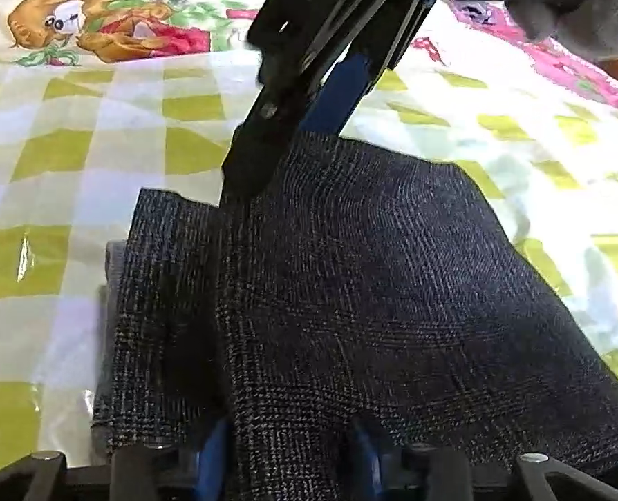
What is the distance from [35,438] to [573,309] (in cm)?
30.3

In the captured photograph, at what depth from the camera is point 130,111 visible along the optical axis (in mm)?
379

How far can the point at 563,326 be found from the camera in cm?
19.7

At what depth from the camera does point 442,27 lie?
0.80 meters

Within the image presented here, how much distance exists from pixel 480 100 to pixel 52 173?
45.5 centimetres

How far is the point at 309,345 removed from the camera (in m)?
0.16

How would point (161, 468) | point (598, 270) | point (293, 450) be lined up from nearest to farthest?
point (161, 468) → point (293, 450) → point (598, 270)

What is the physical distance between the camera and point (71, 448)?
0.550 feet

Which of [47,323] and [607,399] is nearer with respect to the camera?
[607,399]

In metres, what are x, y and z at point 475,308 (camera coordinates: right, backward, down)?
(0.066, -0.198, 0.022)

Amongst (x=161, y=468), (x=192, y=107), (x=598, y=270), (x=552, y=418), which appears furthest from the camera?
(x=192, y=107)

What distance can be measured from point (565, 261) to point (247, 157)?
0.26 metres

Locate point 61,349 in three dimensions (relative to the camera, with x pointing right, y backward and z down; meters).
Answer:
(-0.107, -0.205, 0.041)

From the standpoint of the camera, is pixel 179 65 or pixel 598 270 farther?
pixel 179 65

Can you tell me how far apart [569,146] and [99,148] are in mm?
463

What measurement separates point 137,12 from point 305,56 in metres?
0.62

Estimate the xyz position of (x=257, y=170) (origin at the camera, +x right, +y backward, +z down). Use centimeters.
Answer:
(-1.7, -17.7, -2.8)

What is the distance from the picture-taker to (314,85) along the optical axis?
0.16m

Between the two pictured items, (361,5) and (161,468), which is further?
(361,5)

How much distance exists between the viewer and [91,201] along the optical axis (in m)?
0.29

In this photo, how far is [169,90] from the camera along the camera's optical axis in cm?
46.3

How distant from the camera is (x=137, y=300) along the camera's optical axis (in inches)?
7.20

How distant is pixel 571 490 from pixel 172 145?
32.5 centimetres
